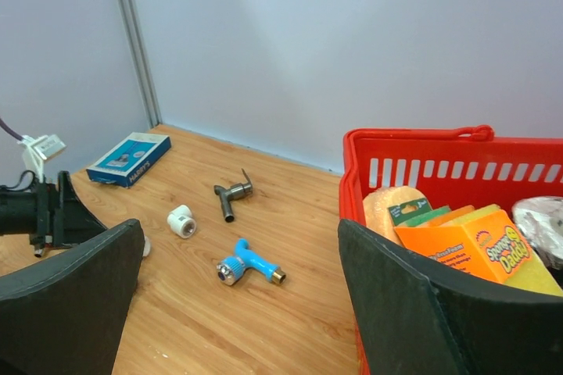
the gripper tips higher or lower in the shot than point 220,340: Higher.
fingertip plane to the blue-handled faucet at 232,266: 5.9 inches.
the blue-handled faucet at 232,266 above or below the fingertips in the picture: Below.
